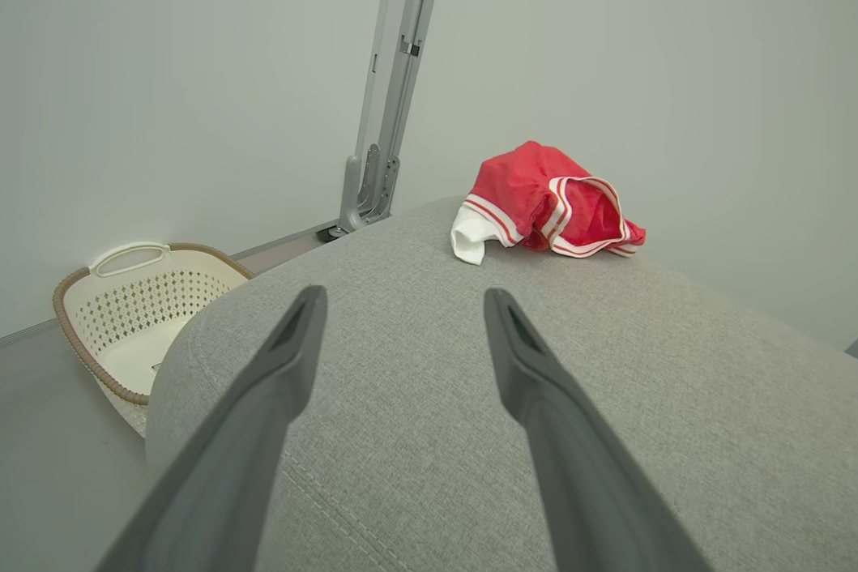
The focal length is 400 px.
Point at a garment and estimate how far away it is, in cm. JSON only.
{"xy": [547, 207], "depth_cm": 36.2}
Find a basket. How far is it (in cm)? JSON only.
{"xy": [138, 308], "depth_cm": 65.0}
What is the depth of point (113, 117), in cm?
50.7
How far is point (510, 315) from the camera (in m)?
0.095
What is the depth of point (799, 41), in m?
0.533
